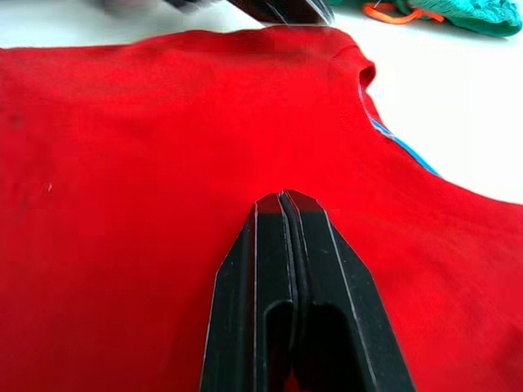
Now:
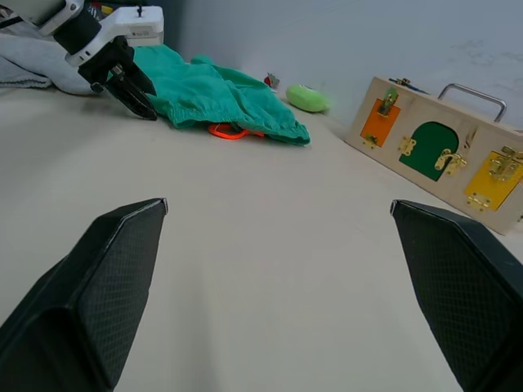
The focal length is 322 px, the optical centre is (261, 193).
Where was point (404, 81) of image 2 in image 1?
out of view
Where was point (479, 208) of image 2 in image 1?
out of view
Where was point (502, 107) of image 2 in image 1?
out of view
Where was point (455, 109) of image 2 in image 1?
out of view
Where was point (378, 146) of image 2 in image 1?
out of view
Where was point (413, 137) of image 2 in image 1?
out of view
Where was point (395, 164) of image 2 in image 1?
out of view
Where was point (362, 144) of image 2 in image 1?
out of view
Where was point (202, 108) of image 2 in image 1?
out of view
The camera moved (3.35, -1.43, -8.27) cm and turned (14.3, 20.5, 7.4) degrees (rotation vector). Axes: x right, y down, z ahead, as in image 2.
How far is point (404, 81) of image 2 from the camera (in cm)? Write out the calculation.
Match in image 1: out of view, so can't triangulate
Estimated depth ≈ 54.9 cm
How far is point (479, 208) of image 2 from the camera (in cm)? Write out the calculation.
Match in image 1: out of view, so can't triangulate
Estimated depth ≈ 45.6 cm
